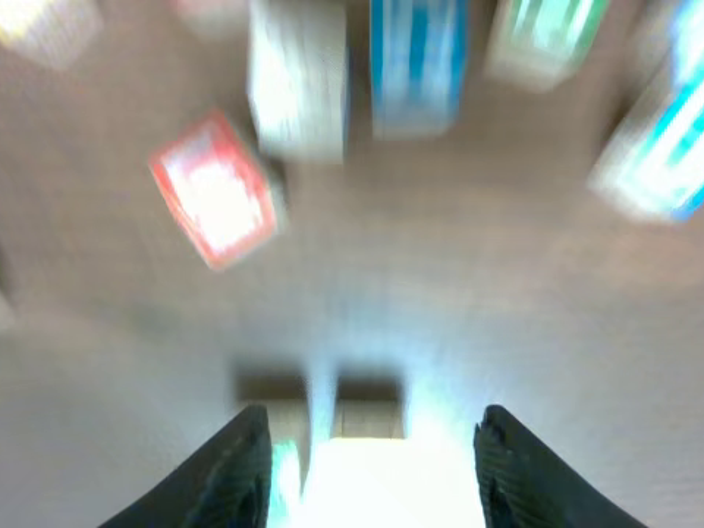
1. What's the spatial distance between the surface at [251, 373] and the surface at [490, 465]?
6.1 inches
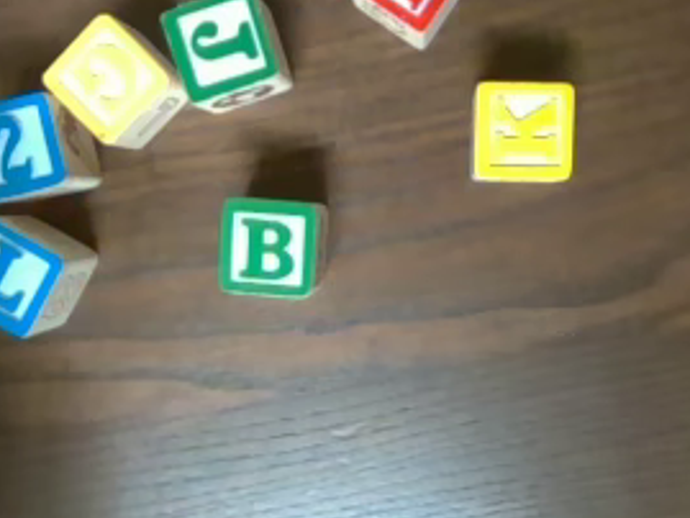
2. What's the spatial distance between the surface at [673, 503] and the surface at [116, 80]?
9.5 inches
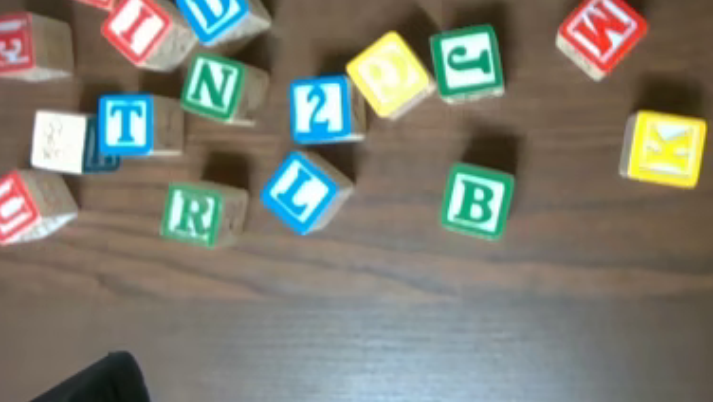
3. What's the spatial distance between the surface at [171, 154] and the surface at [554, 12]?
8.6 inches
